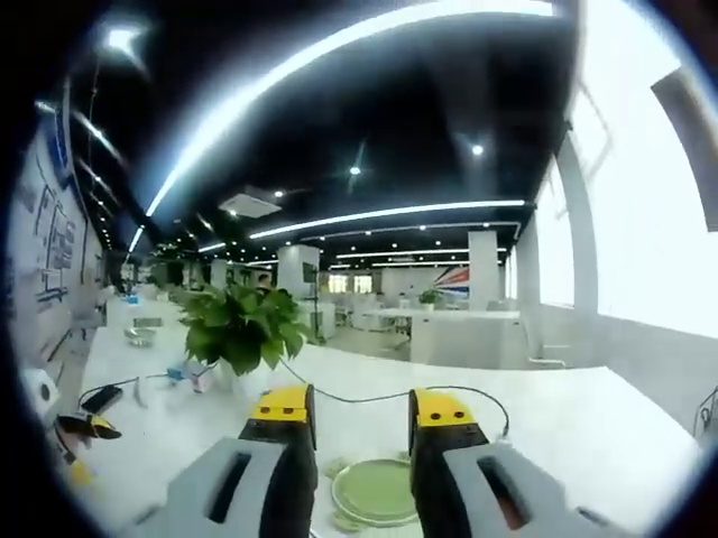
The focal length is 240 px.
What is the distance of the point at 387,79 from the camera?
1.57 m

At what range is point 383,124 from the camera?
222.5 cm

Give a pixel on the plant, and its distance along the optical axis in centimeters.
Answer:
(241,325), 47.9 centimeters

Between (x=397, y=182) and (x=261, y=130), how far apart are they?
2108 millimetres

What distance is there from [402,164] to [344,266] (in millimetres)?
2841

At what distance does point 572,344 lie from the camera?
1637 millimetres

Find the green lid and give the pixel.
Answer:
(376,491)

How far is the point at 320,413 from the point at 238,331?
0.29 metres

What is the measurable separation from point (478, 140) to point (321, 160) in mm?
2047

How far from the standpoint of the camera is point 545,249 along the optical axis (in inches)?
116.04

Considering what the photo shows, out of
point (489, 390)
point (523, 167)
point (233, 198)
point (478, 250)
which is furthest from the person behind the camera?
point (478, 250)

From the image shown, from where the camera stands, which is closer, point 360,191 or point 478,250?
point 360,191

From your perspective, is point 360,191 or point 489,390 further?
point 360,191

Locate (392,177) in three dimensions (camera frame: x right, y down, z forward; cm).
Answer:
(27.9, -148.2, 330.3)

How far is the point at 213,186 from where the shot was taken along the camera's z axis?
309.7cm

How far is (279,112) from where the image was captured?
6.298ft

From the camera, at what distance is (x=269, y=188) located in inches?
137.14

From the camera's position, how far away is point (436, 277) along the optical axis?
16.334ft

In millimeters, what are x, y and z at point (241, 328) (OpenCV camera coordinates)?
(-304, 120, 479)
